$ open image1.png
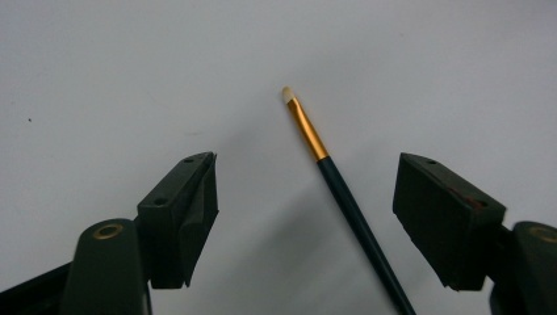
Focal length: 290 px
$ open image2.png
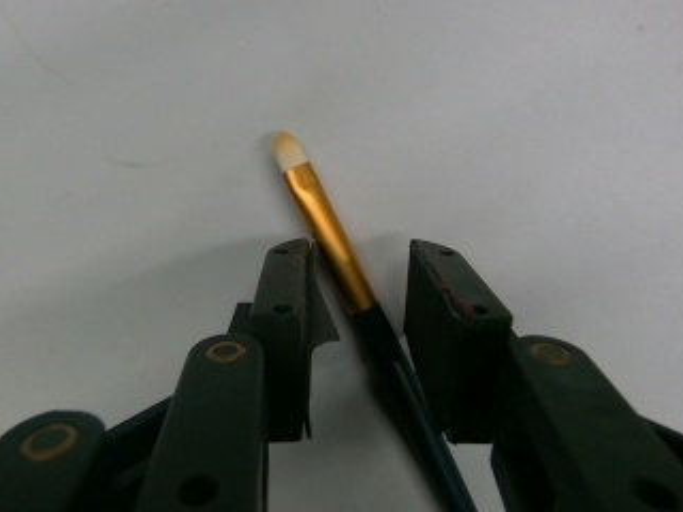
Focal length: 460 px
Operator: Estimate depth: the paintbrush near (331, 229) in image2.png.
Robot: around 10.8 centimeters
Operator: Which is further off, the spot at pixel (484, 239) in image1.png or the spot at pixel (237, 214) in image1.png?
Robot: the spot at pixel (237, 214) in image1.png
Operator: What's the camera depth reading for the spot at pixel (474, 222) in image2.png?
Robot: around 11.4 centimeters
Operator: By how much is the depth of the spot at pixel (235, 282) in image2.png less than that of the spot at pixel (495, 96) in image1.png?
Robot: 3.6 centimeters
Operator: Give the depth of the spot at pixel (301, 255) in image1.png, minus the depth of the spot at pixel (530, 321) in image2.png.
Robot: 2.0 centimeters
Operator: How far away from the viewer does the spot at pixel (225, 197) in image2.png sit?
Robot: around 10.7 centimeters
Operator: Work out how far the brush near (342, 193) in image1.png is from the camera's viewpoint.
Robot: around 13.8 centimeters
